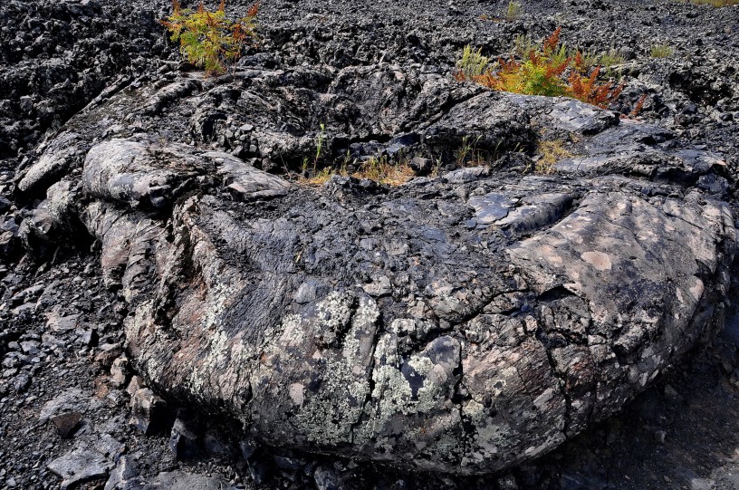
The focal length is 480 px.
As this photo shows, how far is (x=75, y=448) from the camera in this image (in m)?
3.29

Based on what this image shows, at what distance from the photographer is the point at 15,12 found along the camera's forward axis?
1025cm

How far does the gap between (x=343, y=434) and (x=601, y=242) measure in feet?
7.31

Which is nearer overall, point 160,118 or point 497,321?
point 497,321

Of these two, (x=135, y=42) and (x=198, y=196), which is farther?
(x=135, y=42)

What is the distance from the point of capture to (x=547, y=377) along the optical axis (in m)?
2.81

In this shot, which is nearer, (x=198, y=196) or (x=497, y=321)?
(x=497, y=321)

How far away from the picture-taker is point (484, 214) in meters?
3.84

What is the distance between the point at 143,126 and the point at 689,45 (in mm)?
11679

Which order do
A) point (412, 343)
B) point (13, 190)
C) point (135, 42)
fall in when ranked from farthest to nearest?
point (135, 42)
point (13, 190)
point (412, 343)

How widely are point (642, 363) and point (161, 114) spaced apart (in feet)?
20.3

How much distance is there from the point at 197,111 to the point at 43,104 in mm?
3487

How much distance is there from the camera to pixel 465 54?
916 centimetres

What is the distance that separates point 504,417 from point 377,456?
80 centimetres

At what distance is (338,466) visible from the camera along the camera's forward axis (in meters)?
2.99

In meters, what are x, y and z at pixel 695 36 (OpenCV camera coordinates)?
(8.03, -5.14, 11.76)

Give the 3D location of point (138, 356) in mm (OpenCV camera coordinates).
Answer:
(-1733, 834, 3564)

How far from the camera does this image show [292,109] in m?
6.82

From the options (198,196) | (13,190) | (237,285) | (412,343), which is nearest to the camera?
(412,343)

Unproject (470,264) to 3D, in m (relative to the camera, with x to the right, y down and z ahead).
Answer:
(0.70, 0.14, 3.29)

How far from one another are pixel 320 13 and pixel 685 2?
40.7 feet

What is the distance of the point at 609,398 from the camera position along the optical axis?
9.70ft

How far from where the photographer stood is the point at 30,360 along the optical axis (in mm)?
3990
